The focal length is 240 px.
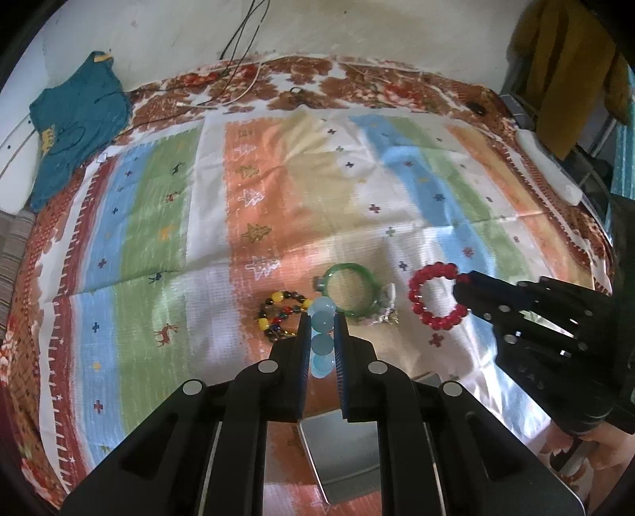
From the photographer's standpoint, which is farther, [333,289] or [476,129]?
[476,129]

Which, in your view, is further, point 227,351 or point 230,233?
point 230,233

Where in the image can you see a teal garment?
[76, 127]

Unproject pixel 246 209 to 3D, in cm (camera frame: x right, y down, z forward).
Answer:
(-11.6, -8.1, 35.7)

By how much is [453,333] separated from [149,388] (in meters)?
0.391

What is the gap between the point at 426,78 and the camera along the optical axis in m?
0.725

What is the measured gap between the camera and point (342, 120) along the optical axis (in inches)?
21.03

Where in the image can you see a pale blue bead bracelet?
(322, 330)

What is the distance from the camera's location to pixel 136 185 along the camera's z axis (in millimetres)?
361

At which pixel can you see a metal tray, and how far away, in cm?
(341,457), 16.0 cm

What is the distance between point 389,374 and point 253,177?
39.4cm

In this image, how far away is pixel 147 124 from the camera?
47.5cm

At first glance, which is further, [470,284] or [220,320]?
[220,320]

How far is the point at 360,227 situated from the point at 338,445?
0.280 metres

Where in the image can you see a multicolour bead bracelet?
(280, 316)

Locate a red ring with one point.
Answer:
(435, 296)

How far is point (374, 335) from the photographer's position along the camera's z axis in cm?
28.5

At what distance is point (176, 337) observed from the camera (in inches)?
9.65

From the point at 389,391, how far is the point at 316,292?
0.242 m

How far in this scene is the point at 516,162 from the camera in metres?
0.619

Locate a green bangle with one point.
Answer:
[350, 288]

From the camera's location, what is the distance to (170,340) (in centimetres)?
24.2

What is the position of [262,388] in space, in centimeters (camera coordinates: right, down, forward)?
(-1.9, 4.1, 7.1)
